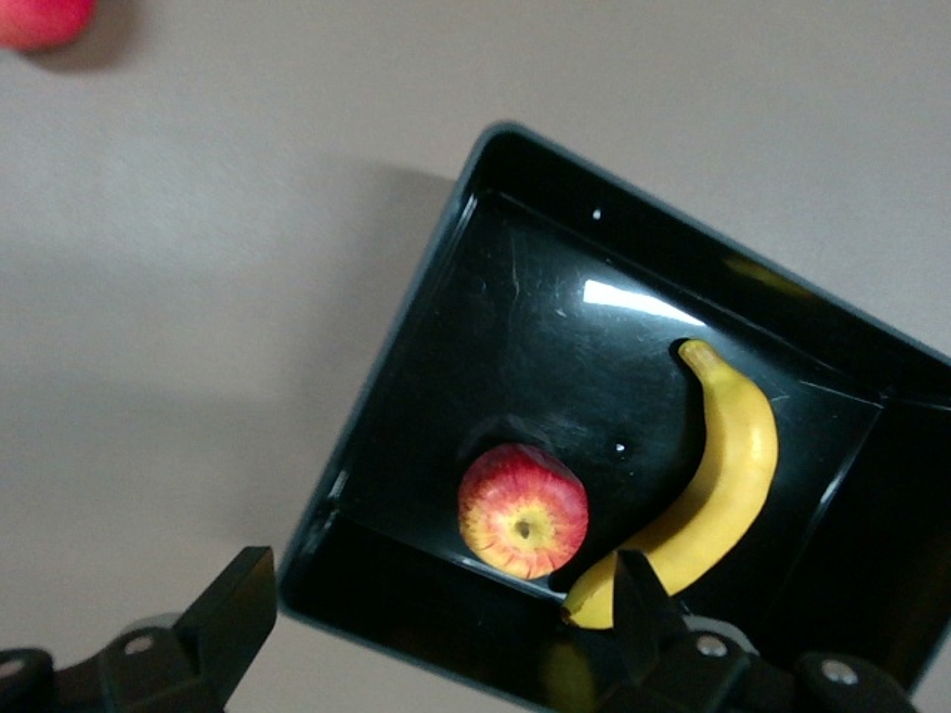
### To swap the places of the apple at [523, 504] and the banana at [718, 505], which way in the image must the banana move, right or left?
left

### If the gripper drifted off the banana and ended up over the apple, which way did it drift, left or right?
left

